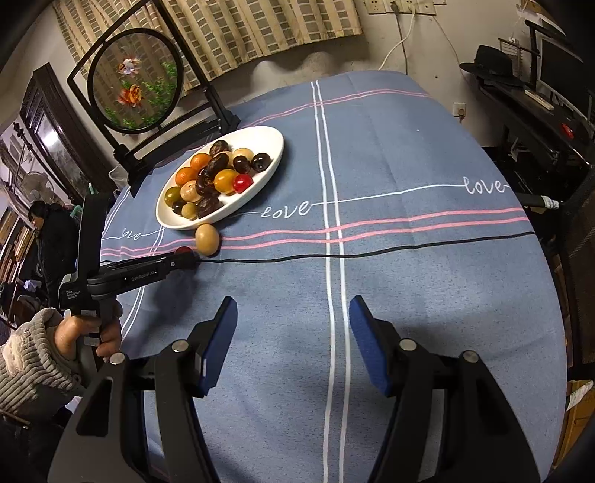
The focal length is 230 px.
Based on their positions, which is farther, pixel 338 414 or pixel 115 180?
pixel 115 180

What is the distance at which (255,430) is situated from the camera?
0.481ft

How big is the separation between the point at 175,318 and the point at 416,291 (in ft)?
0.890

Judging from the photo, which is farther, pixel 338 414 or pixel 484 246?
pixel 484 246

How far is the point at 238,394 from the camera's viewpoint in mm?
171

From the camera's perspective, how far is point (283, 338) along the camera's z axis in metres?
0.193

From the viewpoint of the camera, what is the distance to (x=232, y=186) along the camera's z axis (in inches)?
12.46

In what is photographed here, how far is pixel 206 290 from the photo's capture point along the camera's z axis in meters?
0.259

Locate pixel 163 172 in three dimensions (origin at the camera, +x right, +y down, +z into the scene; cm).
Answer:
(-35.1, -18.7, 51.6)

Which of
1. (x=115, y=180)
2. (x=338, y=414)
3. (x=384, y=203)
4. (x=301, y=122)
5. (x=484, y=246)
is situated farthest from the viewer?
(x=115, y=180)

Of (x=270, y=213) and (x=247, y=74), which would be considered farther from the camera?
(x=247, y=74)

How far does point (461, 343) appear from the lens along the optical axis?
5.12 inches

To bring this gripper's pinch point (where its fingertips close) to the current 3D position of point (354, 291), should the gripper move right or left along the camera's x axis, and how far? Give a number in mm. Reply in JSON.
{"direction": "right", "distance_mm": 51}

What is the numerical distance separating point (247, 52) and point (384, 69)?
62.9cm

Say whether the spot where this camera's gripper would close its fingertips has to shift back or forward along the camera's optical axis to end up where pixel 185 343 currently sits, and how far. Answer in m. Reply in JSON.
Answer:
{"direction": "back", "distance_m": 0.055}

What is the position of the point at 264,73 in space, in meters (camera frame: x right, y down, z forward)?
(-0.148, -0.821, 0.880)

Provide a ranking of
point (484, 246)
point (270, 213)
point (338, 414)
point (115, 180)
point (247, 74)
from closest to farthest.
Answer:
point (338, 414), point (484, 246), point (270, 213), point (247, 74), point (115, 180)

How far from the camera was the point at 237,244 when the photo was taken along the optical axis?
0.282 meters

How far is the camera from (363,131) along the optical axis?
31.2cm

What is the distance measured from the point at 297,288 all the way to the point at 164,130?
1.792 ft

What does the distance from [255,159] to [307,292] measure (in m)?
0.226

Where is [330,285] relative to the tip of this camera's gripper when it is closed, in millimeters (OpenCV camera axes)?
(32, 3, 76)

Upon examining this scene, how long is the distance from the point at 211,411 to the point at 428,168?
14.06 inches

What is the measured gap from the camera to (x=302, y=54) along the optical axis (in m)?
0.787

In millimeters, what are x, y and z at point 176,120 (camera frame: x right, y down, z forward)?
(-299, -307, 460)

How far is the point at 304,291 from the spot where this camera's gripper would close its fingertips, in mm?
84

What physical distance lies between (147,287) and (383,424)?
36.0cm
